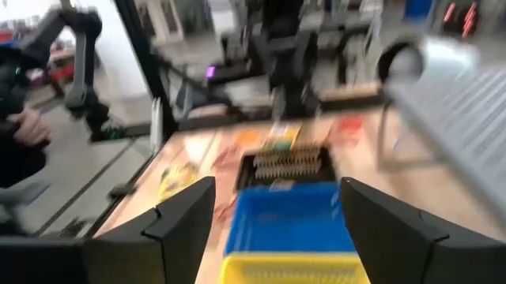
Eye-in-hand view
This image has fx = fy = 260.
Input: right or left: gripper position relative to the yellow basket seen at 250,268 in the photo?
Output: Right.
Input: The black basket seen at 324,176 is the target. Does the yellow basket seen at 250,268 need to go farther from the camera or closer to it to reach it? Answer with one word.
Output: Farther.
Input: So if the blue basket seen at 287,221 were to go to where the black basket seen at 324,176 is, what's that move in the camera's left/right, up/down and forward/back?
Output: Right 74 millimeters, up 58 millimeters and forward 69 millimeters.
Input: Relative to the photo, should the yellow basket seen at 250,268 be pushed down or up so it arrives at the black basket seen at 324,176?
Output: Up.
